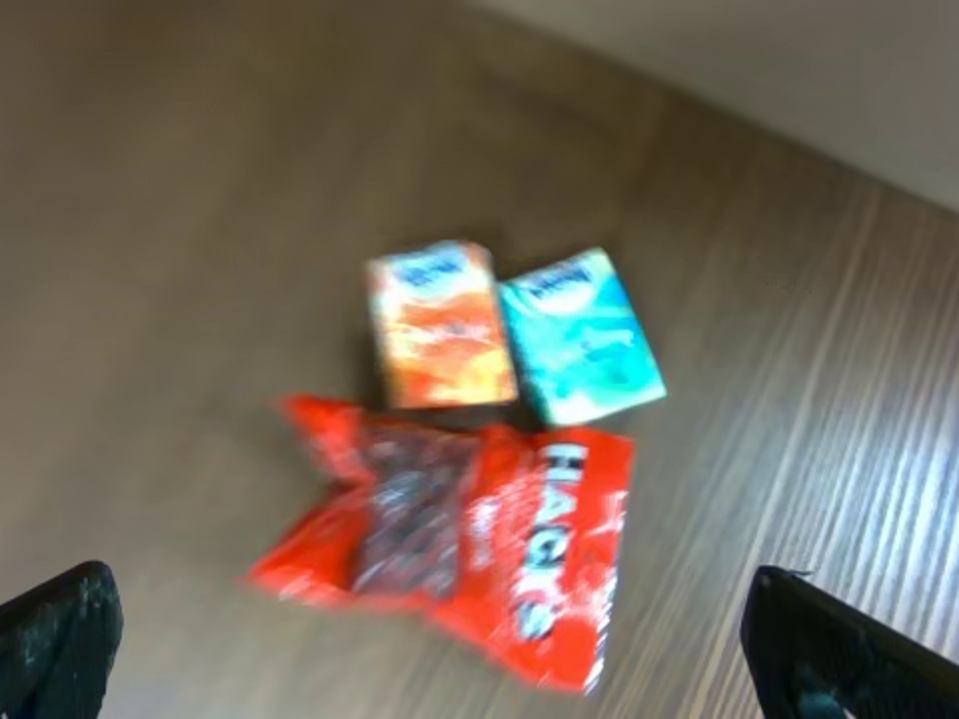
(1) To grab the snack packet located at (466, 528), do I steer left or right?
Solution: right
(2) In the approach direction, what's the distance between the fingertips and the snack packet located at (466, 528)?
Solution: 133 millimetres
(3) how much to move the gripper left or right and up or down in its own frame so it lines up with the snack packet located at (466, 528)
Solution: 13 millimetres right; 96 millimetres down
